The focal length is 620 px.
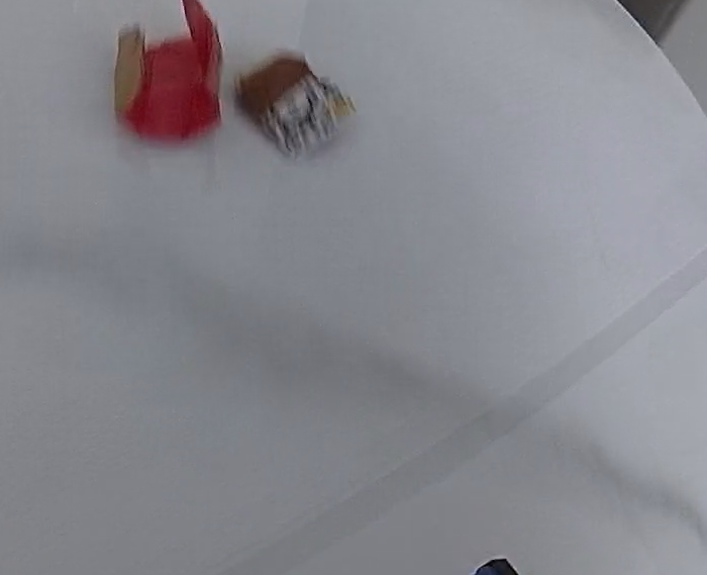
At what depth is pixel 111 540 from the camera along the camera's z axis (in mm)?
216

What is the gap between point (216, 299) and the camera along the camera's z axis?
28.3 centimetres

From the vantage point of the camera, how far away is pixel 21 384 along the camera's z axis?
23.7cm

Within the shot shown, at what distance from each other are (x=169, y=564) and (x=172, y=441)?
5.2 centimetres

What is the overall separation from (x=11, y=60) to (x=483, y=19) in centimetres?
35.8

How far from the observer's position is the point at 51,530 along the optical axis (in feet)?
0.690

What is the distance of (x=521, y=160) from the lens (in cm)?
39.3

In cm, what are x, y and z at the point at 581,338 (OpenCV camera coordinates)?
(12.8, 2.3, 33.1)

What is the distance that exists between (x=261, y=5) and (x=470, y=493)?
1.144 ft

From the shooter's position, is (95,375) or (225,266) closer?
(95,375)

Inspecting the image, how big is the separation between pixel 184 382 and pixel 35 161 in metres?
0.153

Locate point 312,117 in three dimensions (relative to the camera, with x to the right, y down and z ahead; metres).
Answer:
(-0.020, -0.095, 0.340)

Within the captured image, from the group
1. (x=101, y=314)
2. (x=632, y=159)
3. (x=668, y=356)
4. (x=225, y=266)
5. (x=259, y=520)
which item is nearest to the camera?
(x=259, y=520)

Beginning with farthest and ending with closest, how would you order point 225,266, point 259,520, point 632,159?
point 632,159 → point 225,266 → point 259,520

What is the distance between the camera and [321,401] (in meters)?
0.271

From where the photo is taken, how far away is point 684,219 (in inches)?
16.55

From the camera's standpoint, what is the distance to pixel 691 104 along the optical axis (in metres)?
0.525

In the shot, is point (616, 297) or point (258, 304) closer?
point (258, 304)

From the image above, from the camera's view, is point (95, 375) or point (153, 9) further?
point (153, 9)

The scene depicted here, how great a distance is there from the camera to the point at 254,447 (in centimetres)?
25.1

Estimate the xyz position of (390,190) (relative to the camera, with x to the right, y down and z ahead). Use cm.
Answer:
(2.2, -5.4, 34.6)

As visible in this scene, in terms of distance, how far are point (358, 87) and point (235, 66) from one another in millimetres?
77

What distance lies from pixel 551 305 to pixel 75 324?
24.7 centimetres
